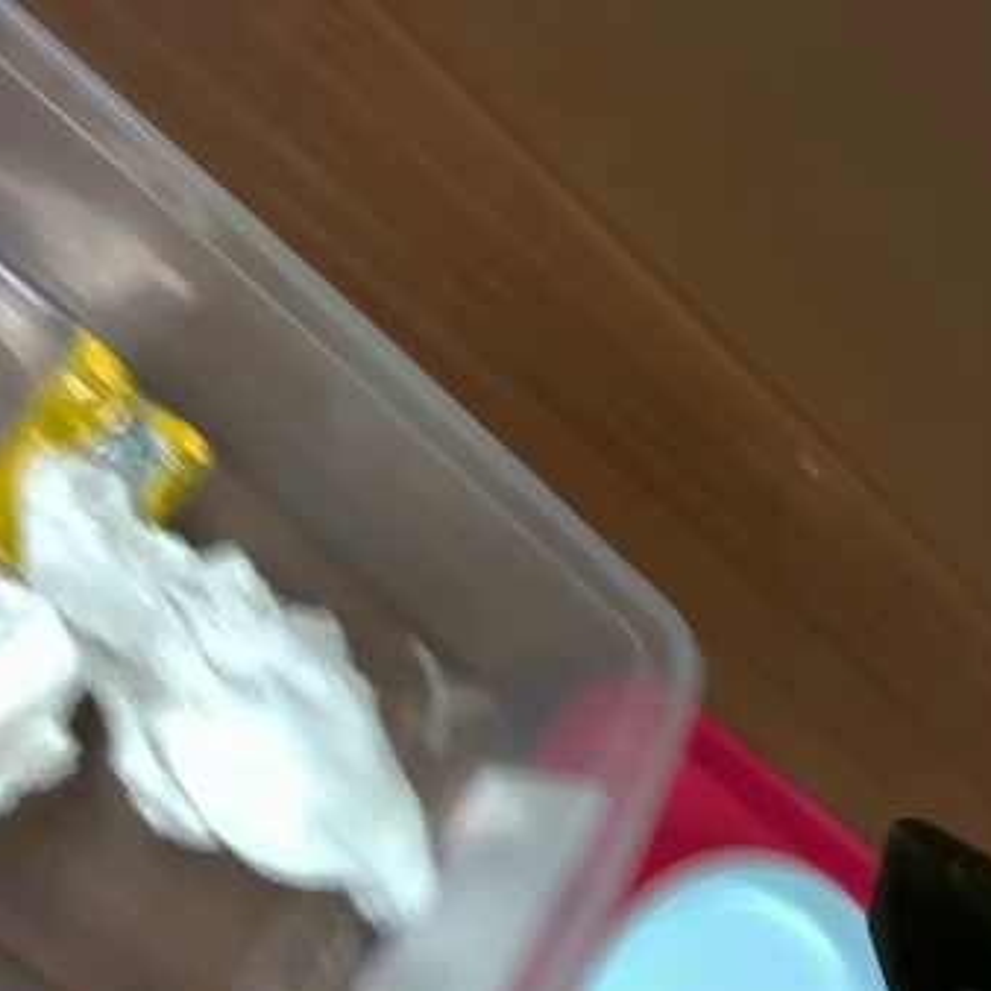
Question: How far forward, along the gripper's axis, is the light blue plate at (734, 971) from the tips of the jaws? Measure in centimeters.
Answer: ~18.0 cm

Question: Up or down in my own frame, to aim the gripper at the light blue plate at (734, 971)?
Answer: down

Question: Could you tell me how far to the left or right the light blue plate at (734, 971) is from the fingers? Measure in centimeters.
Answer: right: 12.0 cm

